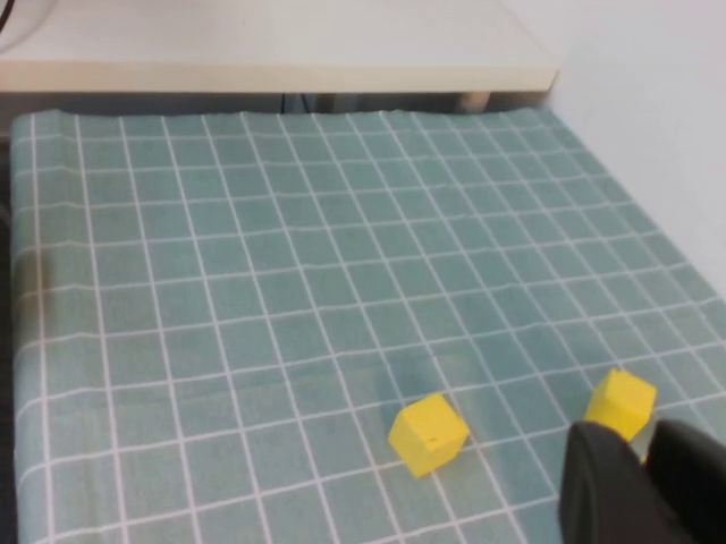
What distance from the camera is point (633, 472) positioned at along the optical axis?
0.09 m

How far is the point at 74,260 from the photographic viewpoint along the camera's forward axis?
0.51m

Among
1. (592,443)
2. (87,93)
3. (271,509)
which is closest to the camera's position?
(592,443)

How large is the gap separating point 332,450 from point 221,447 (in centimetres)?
6.9

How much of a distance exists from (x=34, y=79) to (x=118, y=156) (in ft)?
0.39

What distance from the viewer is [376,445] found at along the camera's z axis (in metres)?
0.44

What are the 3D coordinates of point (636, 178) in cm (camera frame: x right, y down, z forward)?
(27.9, -10.1, 68.1)

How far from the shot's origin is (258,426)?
0.44 meters

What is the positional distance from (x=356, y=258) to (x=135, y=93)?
0.30 m

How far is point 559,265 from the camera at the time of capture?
0.60 metres

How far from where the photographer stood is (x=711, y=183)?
59.6 centimetres

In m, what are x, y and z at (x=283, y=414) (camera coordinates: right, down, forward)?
(-0.046, 0.087, 0.447)

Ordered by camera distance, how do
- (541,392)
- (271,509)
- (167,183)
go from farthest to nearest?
1. (167,183)
2. (541,392)
3. (271,509)

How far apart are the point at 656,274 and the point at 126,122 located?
1.631 feet

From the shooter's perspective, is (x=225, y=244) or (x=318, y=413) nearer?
(x=318, y=413)

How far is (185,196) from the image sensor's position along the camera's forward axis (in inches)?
22.69

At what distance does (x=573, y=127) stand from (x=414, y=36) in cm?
20.5

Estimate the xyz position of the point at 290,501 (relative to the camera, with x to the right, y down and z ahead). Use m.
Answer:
(-0.037, 0.131, 0.406)

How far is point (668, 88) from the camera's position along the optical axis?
2.079 feet

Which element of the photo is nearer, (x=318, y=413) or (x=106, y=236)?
(x=318, y=413)

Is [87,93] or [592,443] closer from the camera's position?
[592,443]

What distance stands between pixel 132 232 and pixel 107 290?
62mm

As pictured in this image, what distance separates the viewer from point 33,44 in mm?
630
